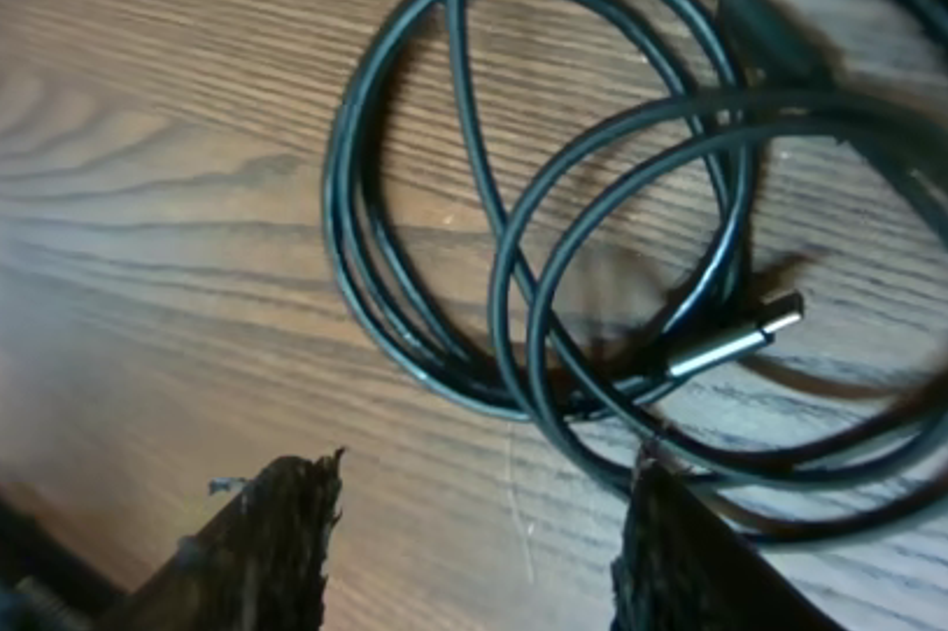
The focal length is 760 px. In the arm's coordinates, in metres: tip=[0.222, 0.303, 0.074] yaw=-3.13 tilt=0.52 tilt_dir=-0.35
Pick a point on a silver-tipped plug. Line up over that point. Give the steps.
Silver-tipped plug: pixel (737, 341)
Going straight down, the gripper lands at: (664, 298)
Offset right in the image ≈ 0.017 m
Offset up in the image ≈ -0.002 m
Image right, in the arm's axes = (cos(yaw), sin(yaw)) = (cos(-3.13), sin(-3.13)) = (-1.000, -0.012)
Image up, in the arm's axes = (-sin(yaw), cos(yaw)) = (0.012, -1.000)
Move = offset right × image right + offset up × image up = 0.017 × (-1.000, -0.012) + (-0.002) × (0.012, -1.000) = (-0.017, 0.002) m
Goal = tip + move = (0.222, 0.303) + (-0.017, 0.002) = (0.205, 0.305) m
Length of the move = √((-0.017)² + 0.002²) = 0.017 m
Lined up before moving (within 0.02 m)? 0.017 < 0.02, so yes
